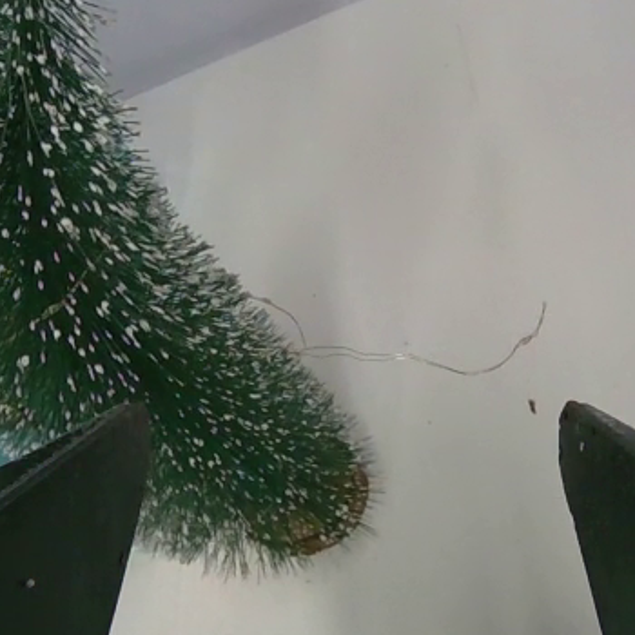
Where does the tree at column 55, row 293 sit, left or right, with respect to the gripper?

left

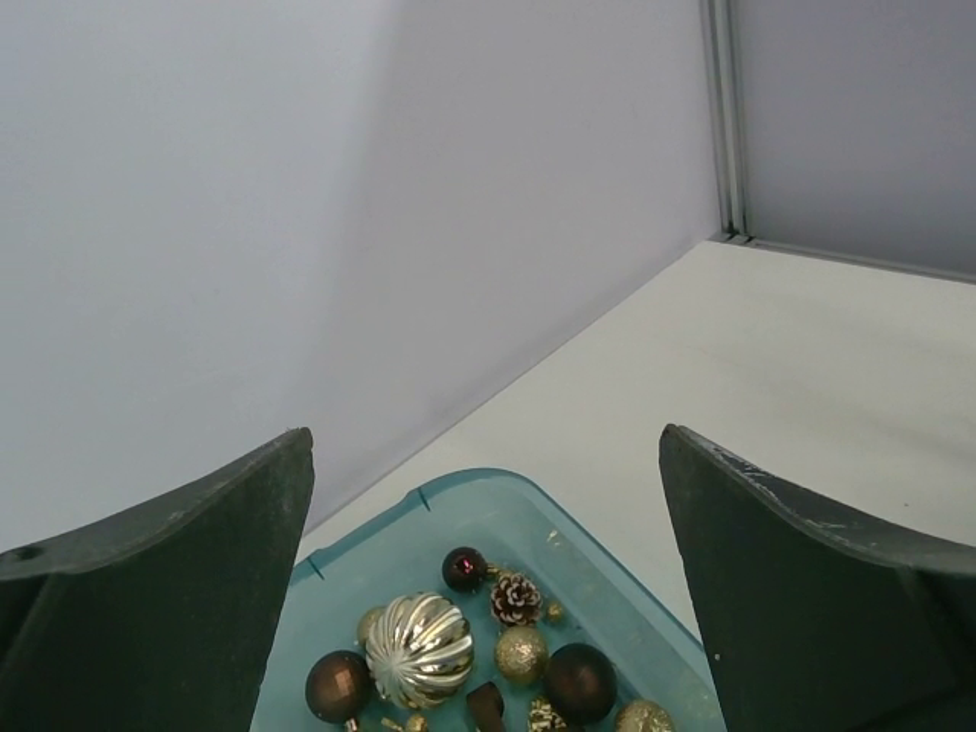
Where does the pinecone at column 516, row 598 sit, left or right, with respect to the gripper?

right

